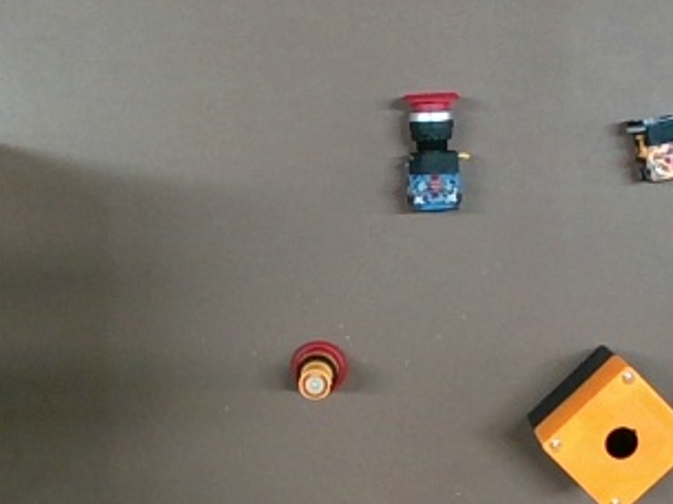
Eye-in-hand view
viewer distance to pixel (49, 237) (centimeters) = 61
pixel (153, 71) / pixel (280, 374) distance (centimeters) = 23
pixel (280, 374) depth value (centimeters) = 61
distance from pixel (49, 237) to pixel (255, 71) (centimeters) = 19
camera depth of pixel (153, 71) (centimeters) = 59
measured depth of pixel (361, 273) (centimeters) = 60
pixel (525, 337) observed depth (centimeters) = 60
